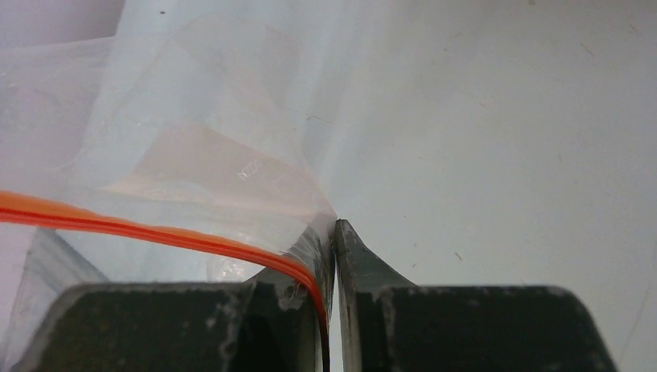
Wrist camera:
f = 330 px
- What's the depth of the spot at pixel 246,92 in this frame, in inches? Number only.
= 14.3
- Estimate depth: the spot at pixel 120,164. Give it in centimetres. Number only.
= 39.8
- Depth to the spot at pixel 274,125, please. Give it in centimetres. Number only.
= 35.0
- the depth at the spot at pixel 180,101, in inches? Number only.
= 15.4
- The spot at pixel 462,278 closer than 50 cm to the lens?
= Yes.
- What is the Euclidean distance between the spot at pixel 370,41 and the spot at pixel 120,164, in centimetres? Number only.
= 32.3
